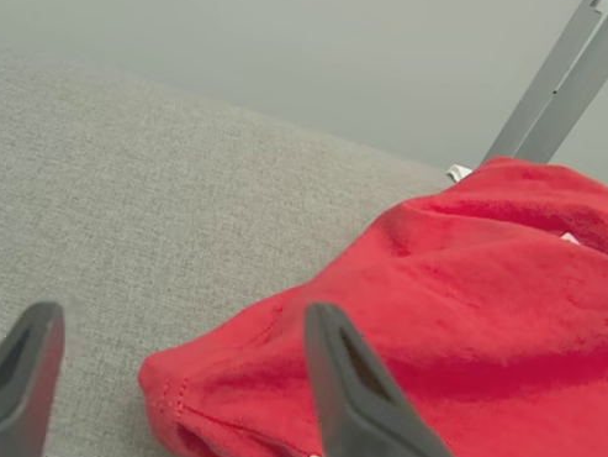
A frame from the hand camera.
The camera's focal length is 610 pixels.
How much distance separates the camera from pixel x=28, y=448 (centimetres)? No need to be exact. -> 8 cm
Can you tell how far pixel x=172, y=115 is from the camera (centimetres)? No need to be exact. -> 37 cm
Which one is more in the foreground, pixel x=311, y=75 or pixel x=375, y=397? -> pixel x=375, y=397
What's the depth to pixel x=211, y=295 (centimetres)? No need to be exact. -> 24 cm
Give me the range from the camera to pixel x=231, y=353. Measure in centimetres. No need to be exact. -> 19 cm
